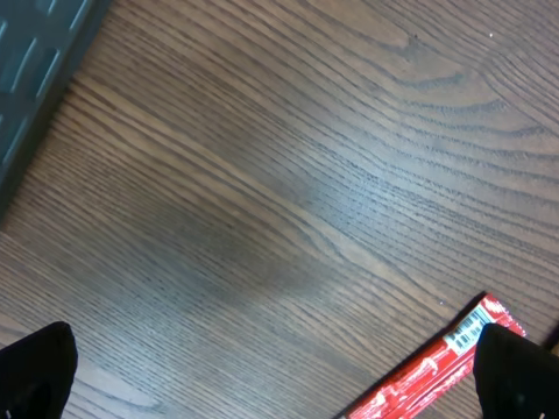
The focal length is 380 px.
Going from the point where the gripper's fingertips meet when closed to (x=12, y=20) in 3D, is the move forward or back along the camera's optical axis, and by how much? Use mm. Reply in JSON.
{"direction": "forward", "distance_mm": 44}

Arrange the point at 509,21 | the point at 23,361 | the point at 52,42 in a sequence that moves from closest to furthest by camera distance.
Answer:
the point at 23,361
the point at 52,42
the point at 509,21

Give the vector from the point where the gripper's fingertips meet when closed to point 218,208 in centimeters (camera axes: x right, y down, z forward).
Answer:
(-3.5, -3.4, 14.1)

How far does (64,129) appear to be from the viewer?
22.7 cm

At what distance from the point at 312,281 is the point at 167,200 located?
105 mm

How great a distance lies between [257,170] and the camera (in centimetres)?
23.4

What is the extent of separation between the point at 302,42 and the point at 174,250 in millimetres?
150

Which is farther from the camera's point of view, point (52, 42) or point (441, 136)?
point (441, 136)

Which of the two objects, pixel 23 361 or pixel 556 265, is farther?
pixel 556 265

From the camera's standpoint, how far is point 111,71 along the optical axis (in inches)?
8.81

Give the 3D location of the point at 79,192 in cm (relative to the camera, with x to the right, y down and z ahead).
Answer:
(-12.5, -1.1, 23.2)

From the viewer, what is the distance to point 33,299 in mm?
239

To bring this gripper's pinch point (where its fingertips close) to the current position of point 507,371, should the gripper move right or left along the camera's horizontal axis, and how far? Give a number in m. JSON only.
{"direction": "right", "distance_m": 0.049}

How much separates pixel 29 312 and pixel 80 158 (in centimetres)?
10.7

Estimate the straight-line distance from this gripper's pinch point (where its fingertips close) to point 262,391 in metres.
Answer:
0.181

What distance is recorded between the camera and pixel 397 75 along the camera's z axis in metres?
0.230

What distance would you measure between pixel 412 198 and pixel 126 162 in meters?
0.180

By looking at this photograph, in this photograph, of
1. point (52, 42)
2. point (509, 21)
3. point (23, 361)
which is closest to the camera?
point (23, 361)

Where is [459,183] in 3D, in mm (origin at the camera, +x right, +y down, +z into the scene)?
(113, -16, 239)

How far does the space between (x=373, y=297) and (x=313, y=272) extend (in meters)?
0.042

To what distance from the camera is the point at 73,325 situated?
0.795 feet

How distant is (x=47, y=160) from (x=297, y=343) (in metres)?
0.197

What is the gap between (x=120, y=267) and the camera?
238 millimetres

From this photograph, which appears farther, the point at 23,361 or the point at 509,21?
the point at 509,21

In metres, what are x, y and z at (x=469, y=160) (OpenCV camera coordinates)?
(0.119, -0.031, 0.238)

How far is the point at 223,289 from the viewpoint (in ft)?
0.796

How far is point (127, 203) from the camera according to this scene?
0.766 feet
